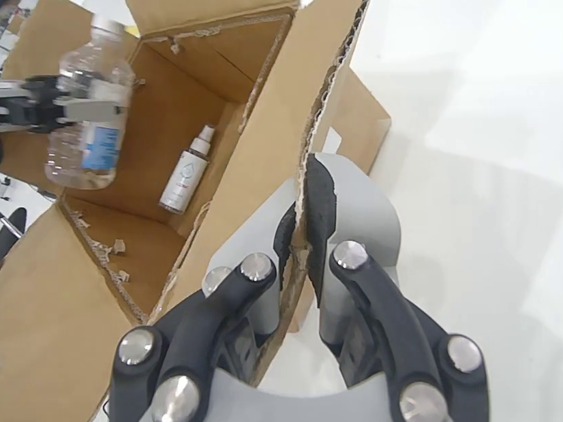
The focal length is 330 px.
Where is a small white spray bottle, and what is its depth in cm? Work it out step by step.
Pixel: (187, 171)
Opposite edges: (169, 211), (211, 127)
Size in pixels = sqrt((211 - 169)^2 + (211 - 127)^2) = 94 px
True size: about 12.8 cm
Distance from the camera = focal length * true size / size in pixels = 330 * 12.8 / 94 = 44.9 cm
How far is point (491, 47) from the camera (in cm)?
28.9
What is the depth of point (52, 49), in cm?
34.4
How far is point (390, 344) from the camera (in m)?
0.066
